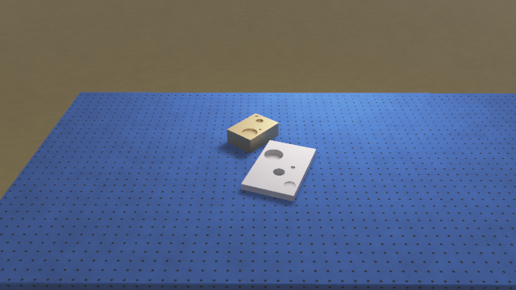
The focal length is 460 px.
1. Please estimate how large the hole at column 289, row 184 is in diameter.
Roughly 29 mm.
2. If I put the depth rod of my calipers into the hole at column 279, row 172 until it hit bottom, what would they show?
Roughly 14 mm.
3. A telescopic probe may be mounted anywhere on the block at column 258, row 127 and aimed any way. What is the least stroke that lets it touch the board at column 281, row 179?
Roughly 13 mm.
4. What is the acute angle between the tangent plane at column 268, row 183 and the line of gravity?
Roughly 90 deg.
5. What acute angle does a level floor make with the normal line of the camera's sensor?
Roughly 33 deg.
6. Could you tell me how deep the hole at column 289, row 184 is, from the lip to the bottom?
Roughly 4 mm.
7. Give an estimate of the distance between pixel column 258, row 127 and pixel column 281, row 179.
Roughly 214 mm.
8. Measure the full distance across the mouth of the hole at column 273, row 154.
Roughly 51 mm.
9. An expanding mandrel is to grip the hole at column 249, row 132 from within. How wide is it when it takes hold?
Roughly 44 mm.
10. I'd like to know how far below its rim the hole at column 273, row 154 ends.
Roughly 15 mm.
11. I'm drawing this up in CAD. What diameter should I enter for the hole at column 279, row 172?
Roughly 30 mm.
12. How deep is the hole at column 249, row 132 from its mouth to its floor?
Roughly 7 mm.
